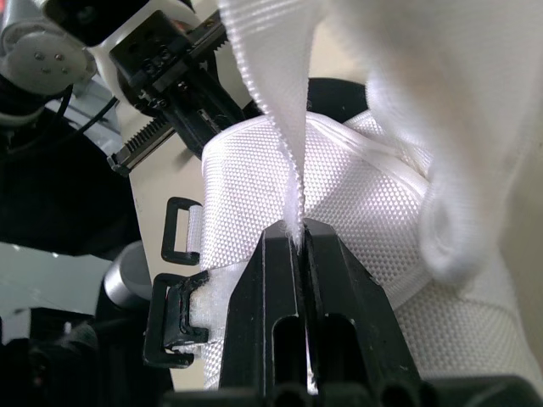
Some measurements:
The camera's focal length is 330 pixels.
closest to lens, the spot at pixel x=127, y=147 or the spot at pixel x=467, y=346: the spot at pixel x=467, y=346
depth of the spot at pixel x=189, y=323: 4.2 inches
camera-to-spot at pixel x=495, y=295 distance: 3.5 inches
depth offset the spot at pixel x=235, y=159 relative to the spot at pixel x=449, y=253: 1.7 inches
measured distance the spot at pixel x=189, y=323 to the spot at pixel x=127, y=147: 4.8 inches
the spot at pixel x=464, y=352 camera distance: 3.2 inches
